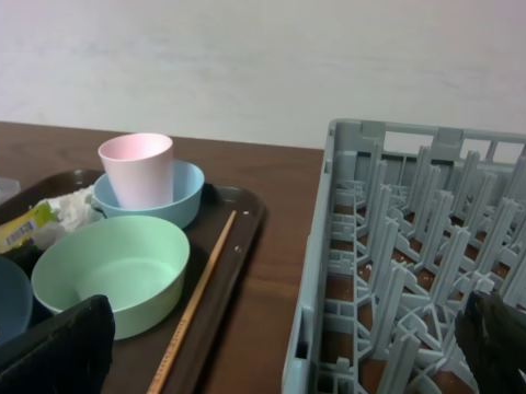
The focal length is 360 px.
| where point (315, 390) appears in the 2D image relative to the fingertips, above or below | below |
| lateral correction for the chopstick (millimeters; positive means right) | -81 |
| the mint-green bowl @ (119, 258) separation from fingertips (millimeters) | 290 |
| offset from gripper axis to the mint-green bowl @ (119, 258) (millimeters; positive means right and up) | [-155, -125] |
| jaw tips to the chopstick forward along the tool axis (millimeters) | 126 |
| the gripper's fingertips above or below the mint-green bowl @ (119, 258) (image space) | below |
